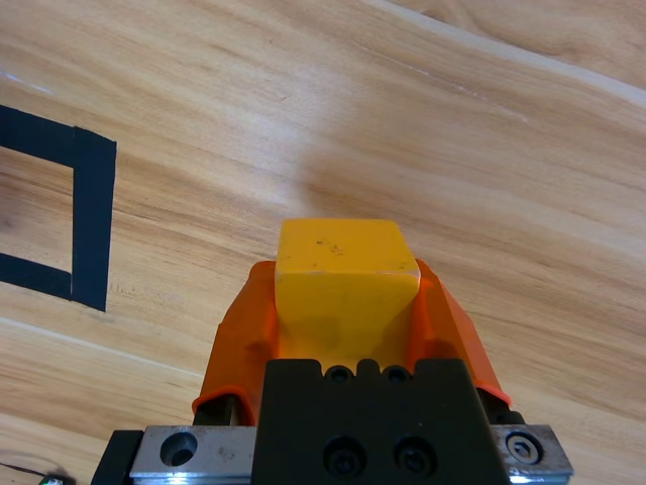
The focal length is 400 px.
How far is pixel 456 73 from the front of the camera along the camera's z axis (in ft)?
0.511

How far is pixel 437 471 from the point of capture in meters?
0.063

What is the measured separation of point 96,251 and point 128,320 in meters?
0.046

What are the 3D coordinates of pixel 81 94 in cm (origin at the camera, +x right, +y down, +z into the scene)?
(-10.6, -6.8, 17.1)

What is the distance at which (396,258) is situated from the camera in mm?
119

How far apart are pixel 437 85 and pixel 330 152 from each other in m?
0.051

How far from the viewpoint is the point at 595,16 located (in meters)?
0.144

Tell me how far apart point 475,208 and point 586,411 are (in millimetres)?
154

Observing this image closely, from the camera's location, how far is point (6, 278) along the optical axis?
221mm

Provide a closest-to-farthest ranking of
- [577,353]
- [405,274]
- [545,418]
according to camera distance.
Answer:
1. [405,274]
2. [577,353]
3. [545,418]

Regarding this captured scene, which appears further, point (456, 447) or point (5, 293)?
point (5, 293)

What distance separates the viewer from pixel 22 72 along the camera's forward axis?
0.554 ft

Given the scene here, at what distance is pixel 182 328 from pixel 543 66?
21.7cm

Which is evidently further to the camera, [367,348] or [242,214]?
[242,214]

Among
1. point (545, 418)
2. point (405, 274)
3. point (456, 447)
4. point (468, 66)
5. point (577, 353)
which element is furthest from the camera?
point (545, 418)

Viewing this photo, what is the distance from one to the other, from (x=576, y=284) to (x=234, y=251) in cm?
17.2

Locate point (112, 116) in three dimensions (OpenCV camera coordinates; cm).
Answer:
(-9.4, -6.0, 17.4)

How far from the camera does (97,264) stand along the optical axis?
212mm

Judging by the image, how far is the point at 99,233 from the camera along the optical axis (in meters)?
0.203

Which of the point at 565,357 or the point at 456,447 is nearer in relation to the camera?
the point at 456,447

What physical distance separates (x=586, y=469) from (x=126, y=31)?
0.357 meters

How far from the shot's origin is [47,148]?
18.4 cm

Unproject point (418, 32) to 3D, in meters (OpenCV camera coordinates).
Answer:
(0.037, -0.084, 0.150)
